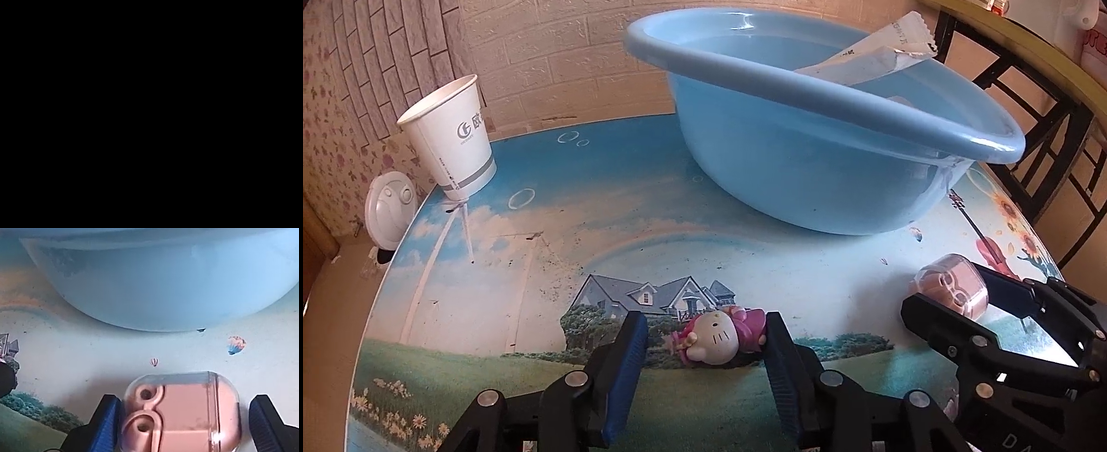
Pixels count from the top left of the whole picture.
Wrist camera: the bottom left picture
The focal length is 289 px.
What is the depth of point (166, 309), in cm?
13.5
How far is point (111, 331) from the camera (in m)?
0.171
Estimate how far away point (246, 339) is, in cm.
16.0
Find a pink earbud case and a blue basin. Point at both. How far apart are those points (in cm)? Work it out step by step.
Pink earbud case: pixel (181, 428), depth ≈ 10.1 cm
Blue basin: pixel (183, 264), depth ≈ 10.6 cm
Gap in the image plane ≈ 6.0 cm
Depth gap = 10.6 - 10.1 = 0.5 cm
Straight-line distance = √(gap in the image plane² + depth gap²) = √(6.0² + 0.5²) = 6.0 cm
